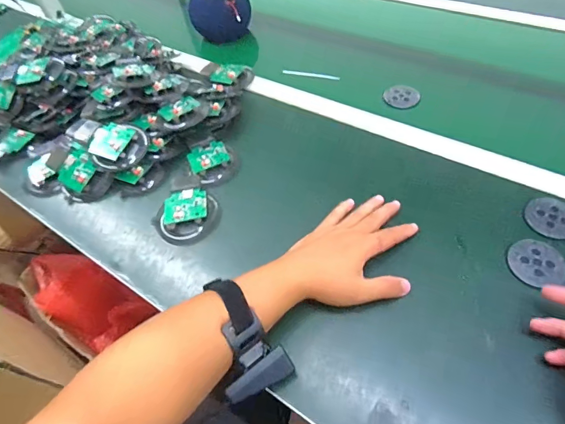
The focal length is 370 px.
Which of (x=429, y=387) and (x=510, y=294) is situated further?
(x=510, y=294)

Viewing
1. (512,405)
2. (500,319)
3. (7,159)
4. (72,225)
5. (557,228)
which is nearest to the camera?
(512,405)

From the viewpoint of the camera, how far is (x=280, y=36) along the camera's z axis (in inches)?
33.42

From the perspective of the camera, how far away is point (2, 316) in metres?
0.779

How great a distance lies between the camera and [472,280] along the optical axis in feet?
1.454

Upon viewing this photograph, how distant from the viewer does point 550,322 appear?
376 millimetres

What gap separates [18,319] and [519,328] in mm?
911

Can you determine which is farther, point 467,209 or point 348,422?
point 467,209

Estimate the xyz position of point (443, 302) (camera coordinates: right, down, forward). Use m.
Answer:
(0.189, 0.105, 0.432)

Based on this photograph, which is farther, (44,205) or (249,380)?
(44,205)

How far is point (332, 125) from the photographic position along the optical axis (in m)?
0.633

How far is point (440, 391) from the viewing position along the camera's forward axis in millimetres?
381

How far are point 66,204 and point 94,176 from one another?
0.199 feet

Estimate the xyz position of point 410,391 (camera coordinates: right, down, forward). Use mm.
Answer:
(131, 181, 383)

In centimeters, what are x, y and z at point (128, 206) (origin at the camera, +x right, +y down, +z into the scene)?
(-23.6, -1.0, 58.1)

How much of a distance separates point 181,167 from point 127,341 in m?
0.320

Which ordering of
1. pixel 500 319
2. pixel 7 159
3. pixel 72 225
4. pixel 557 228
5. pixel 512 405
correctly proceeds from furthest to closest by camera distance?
pixel 7 159 → pixel 72 225 → pixel 557 228 → pixel 500 319 → pixel 512 405

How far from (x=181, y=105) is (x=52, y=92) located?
0.275m

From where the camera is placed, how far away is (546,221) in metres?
0.470

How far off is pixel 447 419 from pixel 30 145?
76.5 centimetres

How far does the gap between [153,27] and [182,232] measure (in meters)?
2.209

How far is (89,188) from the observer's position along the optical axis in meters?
0.595

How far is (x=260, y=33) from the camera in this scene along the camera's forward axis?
2.794 feet
